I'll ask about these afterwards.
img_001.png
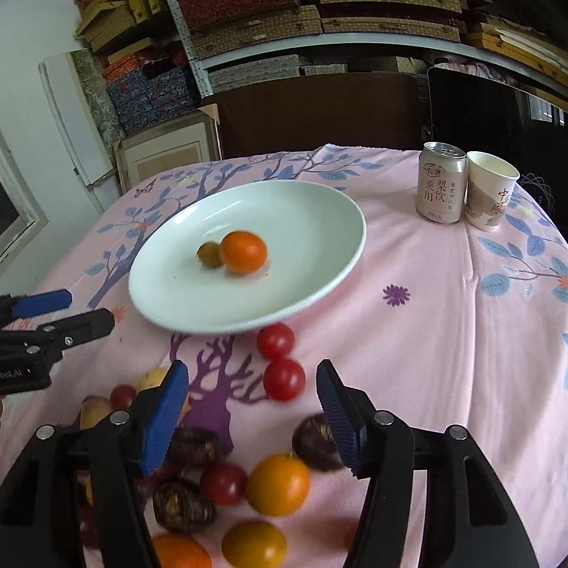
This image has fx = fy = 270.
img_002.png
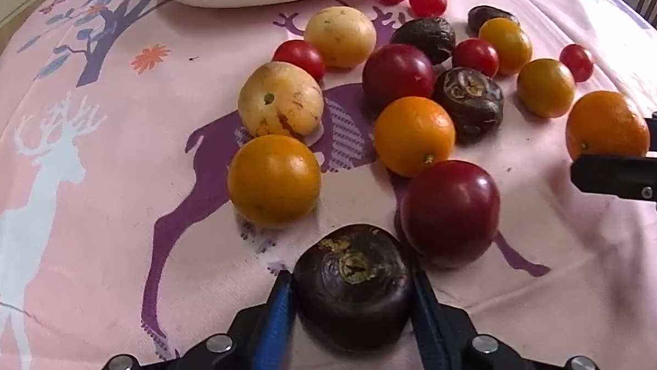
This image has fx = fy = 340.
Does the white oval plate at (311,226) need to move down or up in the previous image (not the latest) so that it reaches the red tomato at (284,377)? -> down
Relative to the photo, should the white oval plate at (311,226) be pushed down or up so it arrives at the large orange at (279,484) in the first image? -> down
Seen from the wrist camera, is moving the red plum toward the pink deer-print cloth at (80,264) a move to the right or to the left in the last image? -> left
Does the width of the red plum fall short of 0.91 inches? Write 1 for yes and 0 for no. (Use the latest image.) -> 0
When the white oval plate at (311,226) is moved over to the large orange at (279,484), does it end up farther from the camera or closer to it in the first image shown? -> closer
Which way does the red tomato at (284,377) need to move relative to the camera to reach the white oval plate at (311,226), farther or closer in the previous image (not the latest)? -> farther
